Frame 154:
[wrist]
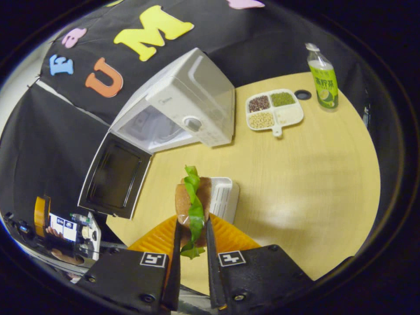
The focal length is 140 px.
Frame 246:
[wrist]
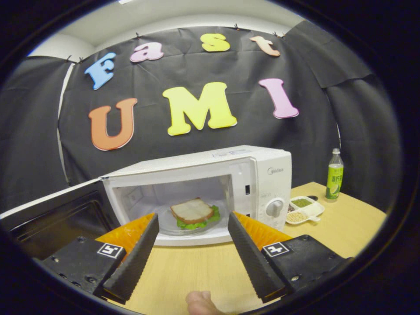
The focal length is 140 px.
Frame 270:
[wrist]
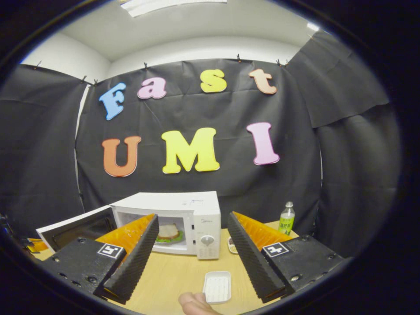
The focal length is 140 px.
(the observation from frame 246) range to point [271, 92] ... 65.2 centimeters
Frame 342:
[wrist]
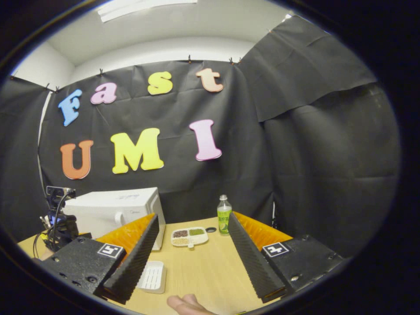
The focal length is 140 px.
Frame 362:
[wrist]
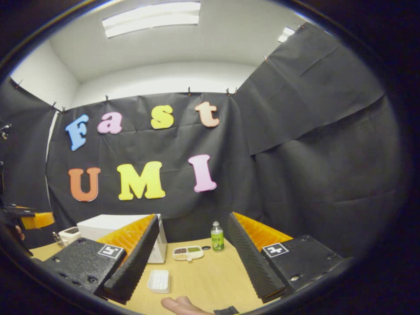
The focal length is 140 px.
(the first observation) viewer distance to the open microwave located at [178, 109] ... 25.7 centimeters
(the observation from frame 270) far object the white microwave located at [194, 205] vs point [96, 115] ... point [96, 115]
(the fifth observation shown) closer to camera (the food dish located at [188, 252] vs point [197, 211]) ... the food dish located at [188, 252]
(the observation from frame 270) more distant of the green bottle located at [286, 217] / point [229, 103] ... point [229, 103]
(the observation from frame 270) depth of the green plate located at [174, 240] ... 46.7 centimeters
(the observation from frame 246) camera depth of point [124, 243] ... 6.9 centimeters
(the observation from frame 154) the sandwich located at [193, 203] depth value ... 11.8 centimeters
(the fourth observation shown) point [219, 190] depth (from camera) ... 86.0 centimeters
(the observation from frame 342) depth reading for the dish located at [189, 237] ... 50.9 centimeters
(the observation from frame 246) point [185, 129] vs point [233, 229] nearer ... point [233, 229]
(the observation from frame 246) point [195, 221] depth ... 33.3 centimeters
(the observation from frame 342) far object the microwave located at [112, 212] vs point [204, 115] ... point [204, 115]
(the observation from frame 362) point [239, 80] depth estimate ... 179.5 centimeters
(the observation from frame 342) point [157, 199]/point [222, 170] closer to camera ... point [157, 199]
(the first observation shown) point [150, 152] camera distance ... 58.5 centimeters
